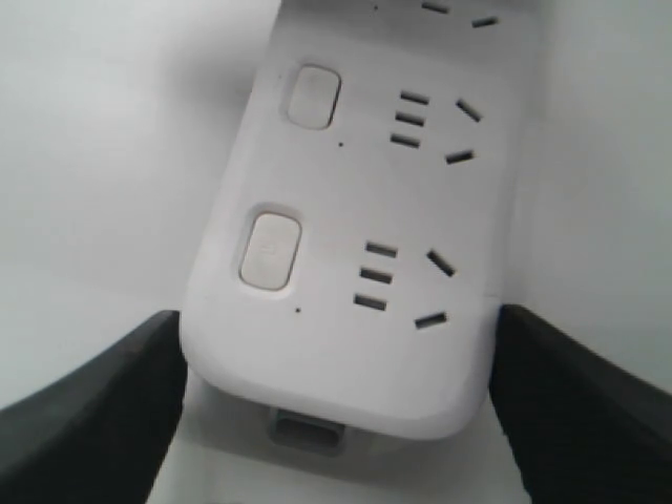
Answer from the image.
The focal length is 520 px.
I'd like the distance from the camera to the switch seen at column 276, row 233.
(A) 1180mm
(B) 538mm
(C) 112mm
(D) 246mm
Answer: (C)
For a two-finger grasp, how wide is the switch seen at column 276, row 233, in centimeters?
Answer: 1.0cm
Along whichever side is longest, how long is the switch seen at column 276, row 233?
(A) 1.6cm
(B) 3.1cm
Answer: (A)
